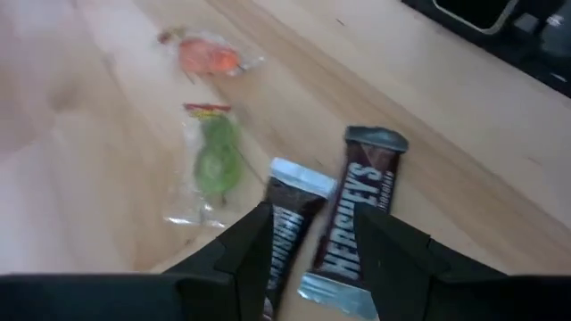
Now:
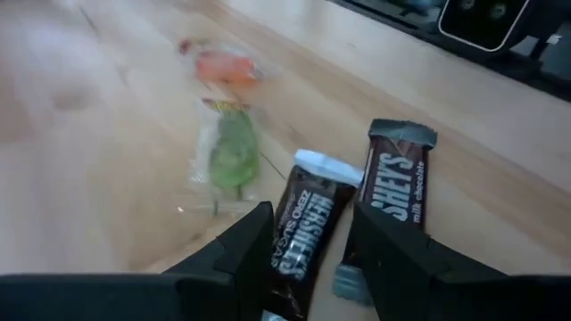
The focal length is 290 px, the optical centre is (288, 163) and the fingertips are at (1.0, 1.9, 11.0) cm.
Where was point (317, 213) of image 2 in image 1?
[287, 229]
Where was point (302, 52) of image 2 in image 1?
[286, 32]
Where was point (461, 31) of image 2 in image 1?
[456, 6]
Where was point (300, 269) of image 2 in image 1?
[270, 280]
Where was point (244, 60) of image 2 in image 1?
[226, 50]
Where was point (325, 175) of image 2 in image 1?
[298, 185]
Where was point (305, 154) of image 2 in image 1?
[281, 165]
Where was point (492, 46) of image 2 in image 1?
[487, 25]
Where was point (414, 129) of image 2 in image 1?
[386, 136]
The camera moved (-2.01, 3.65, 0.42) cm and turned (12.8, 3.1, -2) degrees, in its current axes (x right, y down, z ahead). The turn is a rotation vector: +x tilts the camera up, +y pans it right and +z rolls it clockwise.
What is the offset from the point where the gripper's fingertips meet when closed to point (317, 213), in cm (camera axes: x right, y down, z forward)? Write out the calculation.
In image 1: (287, 229)
Lens distortion: small
Corrected for the turn = (287, 229) rotated by (-12.8, -3.1, 2) degrees = (267, 302)
Parallax in y = 302 − 213 = 89 px
Pixels from centre = 302 − 163 = 139 px
Depth = (focal length × move down − pixels from centre × move ahead) / parallax = (290 × 3.65 − 139 × 0.42) / 89 = (1058.5 − 58.38) / 89 = 1000.12 / 89 = 11.2 cm
Right of the camera = (x − centre x) × depth / focal length = (317 − 288) × 11.2 / 290 = 1.1 cm
Down from the camera = (y − centre y) × depth / focal length = (213 − 163) × 11.2 / 290 = 1.9 cm
From the fingertips = (right, down, depth) − fingertips = (1.1, 1.9, 11.2) − (1.0, 1.9, 11.0) = (0.1, 0.0, 0.2) cm
Between the fingers? yes
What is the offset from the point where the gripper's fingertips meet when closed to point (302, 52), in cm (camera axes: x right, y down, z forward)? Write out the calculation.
In image 1: (286, 32)
Lens distortion: small
Corrected for the turn = (286, 32) rotated by (-12.8, -3.1, 2) degrees = (274, 104)
Parallax in y = 104 − 52 = 52 px
Pixels from centre = 104 − 163 = -59 px
Depth = (focal length × move down − pixels from centre × move ahead) / parallax = (290 × 3.65 − (-59) × 0.42) / 52 = (1058.5 − (-24.78)) / 52 = 1083.28 / 52 = 20.8 cm
Right of the camera = (x − centre x) × depth / focal length = (302 − 288) × 20.8 / 290 = 1.0 cm
Down from the camera = (y − centre y) × depth / focal length = (52 − 163) × 20.8 / 290 = -8.0 cm
From the fingertips = (right, down, depth) − fingertips = (1.0, -8.0, 20.8) − (1.0, 1.9, 11.0) = (0.0, -9.9, 9.8) cm
Between the fingers? no
